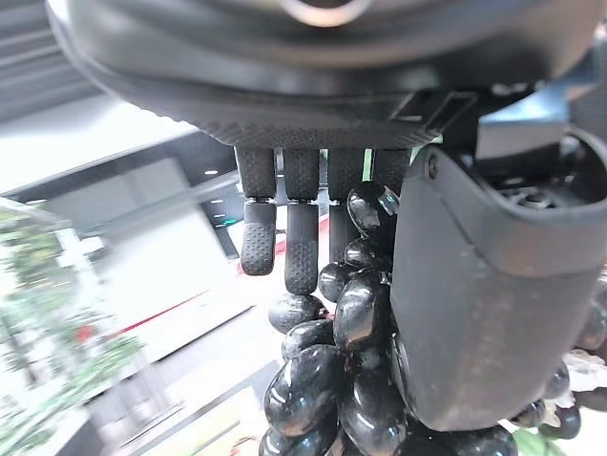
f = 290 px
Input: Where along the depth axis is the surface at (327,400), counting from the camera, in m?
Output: 0.083 m
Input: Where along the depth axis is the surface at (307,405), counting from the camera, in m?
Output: 0.080 m
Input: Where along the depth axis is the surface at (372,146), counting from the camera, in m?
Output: 0.089 m
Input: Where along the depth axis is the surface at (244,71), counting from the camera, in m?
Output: 0.051 m
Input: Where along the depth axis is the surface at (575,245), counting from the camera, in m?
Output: 0.045 m
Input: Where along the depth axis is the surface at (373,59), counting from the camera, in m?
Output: 0.047 m
